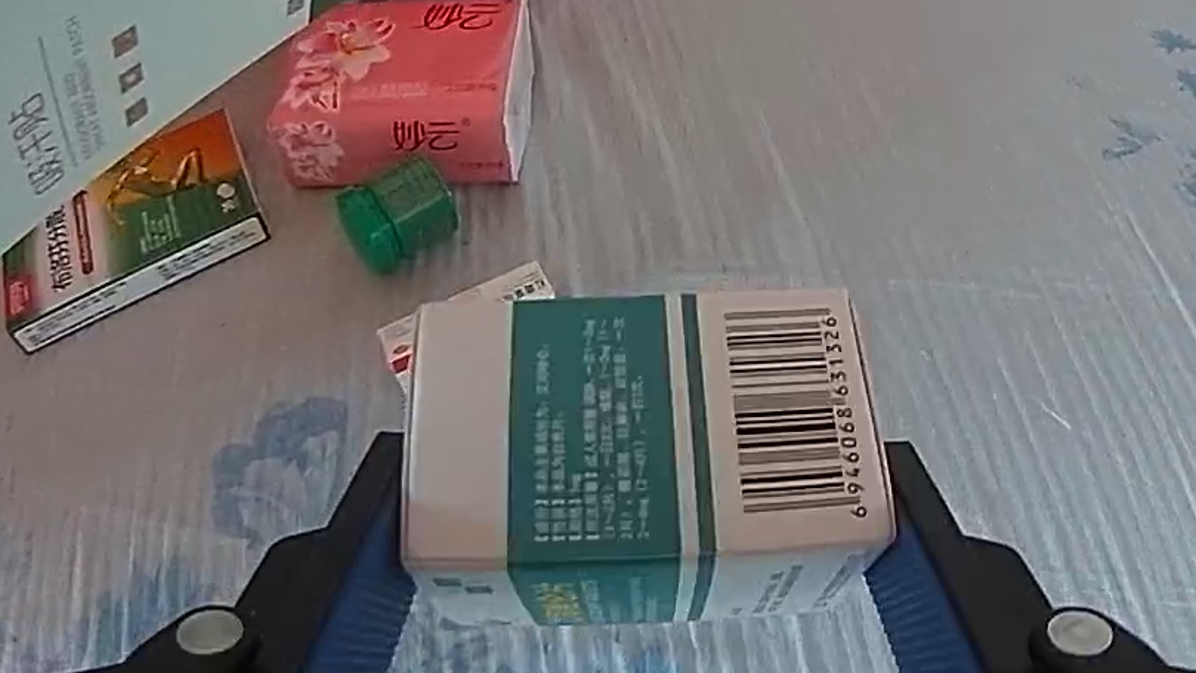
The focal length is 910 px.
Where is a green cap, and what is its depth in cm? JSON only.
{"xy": [402, 213], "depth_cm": 37.5}
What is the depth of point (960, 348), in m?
0.360
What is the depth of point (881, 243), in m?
0.398
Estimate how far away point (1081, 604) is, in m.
0.285
